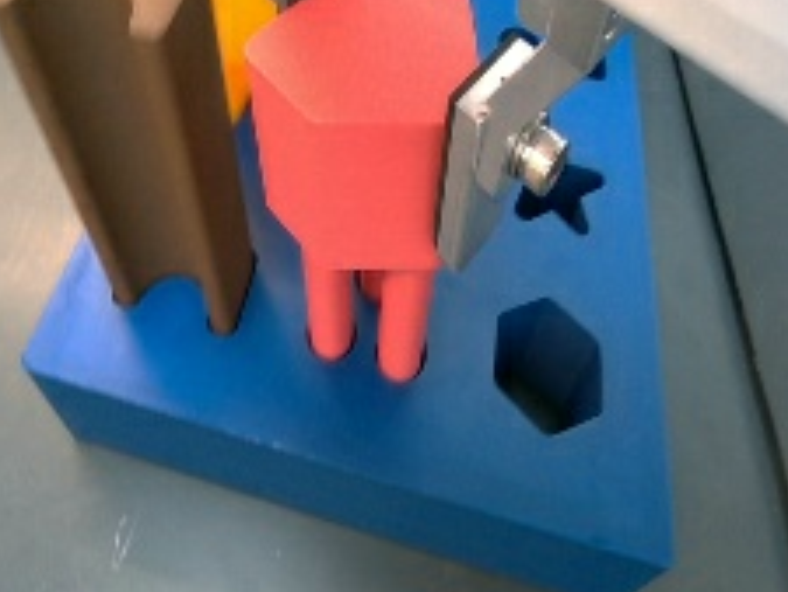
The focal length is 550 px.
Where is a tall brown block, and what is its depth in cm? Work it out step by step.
Pixel: (106, 33)
Edge pixels: (45, 137), (225, 107)
Apparent span = sqrt((225 - 45)^2 + (137 - 107)^2) = 182 px
Actual span ≈ 5.0 cm
Distance = focal length * actual span / apparent span = 550 * 5.0 / 182 = 15.1 cm
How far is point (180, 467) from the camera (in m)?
0.226
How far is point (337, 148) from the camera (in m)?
0.119
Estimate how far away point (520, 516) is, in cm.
17.8
